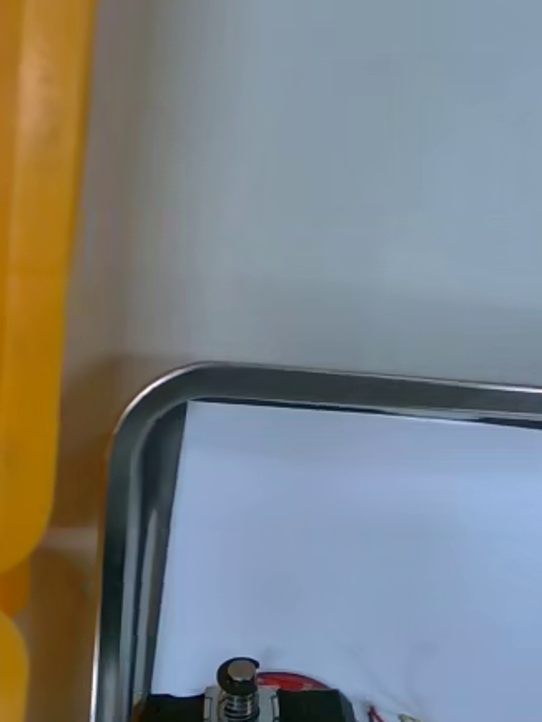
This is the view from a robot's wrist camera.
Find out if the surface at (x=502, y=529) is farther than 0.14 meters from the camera Yes.
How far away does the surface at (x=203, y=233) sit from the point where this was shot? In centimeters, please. Around 24.9 centimeters.
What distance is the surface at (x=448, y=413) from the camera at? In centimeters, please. Around 27.8 centimeters.
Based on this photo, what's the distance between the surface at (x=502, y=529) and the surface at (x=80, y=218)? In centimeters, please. Around 22.7 centimeters.
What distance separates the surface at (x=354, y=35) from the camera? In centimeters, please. Around 24.8 centimeters.
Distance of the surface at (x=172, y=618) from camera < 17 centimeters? No.
